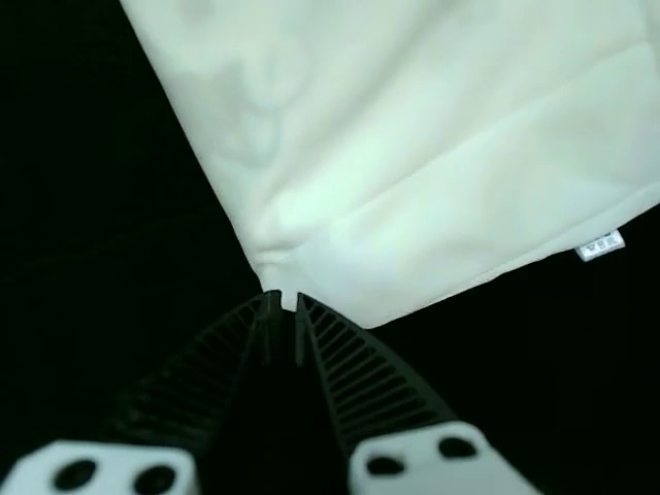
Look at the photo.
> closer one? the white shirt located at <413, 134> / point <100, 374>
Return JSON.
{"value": "white shirt located at <413, 134>"}
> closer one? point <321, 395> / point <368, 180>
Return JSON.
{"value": "point <321, 395>"}
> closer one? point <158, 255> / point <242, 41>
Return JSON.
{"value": "point <242, 41>"}
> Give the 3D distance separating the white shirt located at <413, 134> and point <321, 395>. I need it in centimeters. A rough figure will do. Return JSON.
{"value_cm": 10}
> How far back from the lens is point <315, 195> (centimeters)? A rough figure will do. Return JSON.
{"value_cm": 17}
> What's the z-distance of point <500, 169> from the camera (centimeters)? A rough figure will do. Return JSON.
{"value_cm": 17}
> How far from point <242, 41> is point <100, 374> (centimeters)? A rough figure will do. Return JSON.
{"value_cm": 15}
